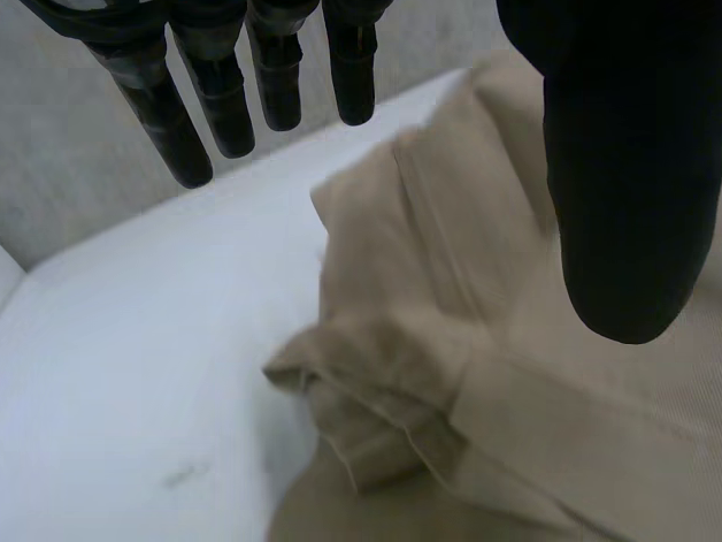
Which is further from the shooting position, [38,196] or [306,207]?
[38,196]

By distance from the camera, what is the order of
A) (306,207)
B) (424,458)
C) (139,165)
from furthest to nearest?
(139,165), (306,207), (424,458)

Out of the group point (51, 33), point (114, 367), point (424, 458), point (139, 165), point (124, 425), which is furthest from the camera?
point (139, 165)

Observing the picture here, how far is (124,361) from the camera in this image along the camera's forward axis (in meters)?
0.367

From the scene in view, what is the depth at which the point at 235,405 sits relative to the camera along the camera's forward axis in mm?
279

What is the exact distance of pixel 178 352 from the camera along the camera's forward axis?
0.350 metres

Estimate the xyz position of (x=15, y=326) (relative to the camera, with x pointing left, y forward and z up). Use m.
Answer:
(0.403, 0.522, -0.064)

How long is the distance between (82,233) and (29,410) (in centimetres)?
42.7

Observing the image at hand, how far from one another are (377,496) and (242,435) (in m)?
0.095

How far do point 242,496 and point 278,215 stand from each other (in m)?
0.339

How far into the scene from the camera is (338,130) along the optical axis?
0.730m

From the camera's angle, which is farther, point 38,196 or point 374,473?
point 38,196

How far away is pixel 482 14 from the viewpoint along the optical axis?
2.530 feet

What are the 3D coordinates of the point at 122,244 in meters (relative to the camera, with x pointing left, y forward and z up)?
(0.332, 0.627, 0.037)

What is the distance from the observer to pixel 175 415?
0.955 feet

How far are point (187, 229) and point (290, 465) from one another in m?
0.425

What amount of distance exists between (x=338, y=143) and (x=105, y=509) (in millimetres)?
540

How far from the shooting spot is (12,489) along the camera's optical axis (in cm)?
28.8

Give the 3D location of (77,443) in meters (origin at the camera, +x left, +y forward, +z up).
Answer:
(0.192, 0.303, -0.117)

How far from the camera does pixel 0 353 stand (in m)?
0.473

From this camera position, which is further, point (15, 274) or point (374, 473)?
point (15, 274)

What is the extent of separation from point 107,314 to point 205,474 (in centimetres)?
28.0

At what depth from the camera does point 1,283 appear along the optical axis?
621mm
